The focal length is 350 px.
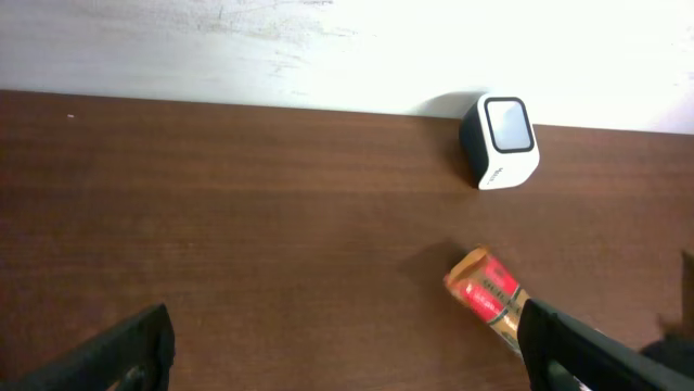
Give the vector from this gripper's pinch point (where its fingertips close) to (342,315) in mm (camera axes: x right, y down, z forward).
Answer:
(-6, 102, 306)

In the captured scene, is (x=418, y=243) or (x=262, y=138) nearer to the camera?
(x=418, y=243)

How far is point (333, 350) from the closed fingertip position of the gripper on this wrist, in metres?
0.315

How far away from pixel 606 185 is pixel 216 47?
65.6 centimetres

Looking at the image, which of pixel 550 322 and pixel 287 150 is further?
pixel 287 150

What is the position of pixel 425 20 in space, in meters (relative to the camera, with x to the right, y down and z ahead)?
(0.097, -0.222, 0.441)

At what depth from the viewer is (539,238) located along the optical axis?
514 mm

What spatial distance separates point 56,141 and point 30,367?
0.869ft

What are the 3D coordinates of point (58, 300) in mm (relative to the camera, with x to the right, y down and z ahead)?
(-293, 104, 351)

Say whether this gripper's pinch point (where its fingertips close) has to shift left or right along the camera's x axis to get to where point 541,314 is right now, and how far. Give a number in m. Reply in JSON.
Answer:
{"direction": "right", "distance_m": 0.046}

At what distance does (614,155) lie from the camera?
645mm

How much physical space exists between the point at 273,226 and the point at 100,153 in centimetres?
23.9

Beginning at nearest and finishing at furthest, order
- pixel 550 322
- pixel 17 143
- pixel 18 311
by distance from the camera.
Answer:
1. pixel 550 322
2. pixel 18 311
3. pixel 17 143

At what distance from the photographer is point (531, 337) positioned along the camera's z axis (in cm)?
8.4

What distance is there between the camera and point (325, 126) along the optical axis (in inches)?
21.16

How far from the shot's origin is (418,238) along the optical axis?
0.473 meters

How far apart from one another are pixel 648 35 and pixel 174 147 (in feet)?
2.228

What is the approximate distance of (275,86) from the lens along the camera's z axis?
511 mm

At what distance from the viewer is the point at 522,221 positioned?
0.524 meters

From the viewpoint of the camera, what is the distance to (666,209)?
602mm

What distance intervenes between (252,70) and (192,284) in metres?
0.288

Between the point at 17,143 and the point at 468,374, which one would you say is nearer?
the point at 468,374

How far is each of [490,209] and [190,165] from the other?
427 millimetres

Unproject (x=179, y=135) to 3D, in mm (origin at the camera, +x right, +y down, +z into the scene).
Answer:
(-231, -84, 478)

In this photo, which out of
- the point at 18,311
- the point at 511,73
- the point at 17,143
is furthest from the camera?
the point at 511,73

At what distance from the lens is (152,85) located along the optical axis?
48.6 centimetres

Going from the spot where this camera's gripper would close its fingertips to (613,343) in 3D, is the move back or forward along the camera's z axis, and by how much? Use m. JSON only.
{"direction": "back", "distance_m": 0.028}
